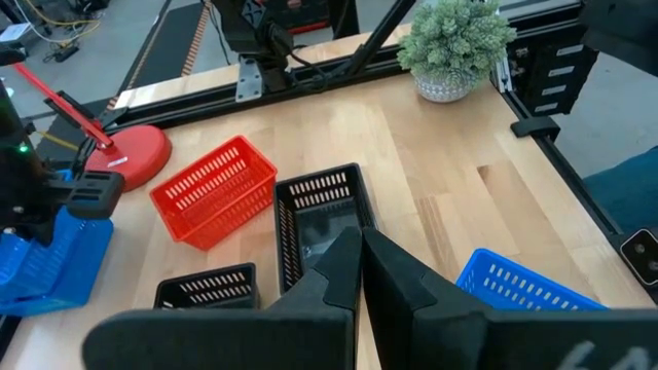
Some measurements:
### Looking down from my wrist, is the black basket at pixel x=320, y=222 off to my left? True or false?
true

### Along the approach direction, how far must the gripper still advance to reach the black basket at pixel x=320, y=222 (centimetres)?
I'd say 29.6 cm.

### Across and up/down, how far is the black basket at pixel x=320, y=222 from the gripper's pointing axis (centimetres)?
You'd move 2.6 cm to the left and 13.6 cm down.

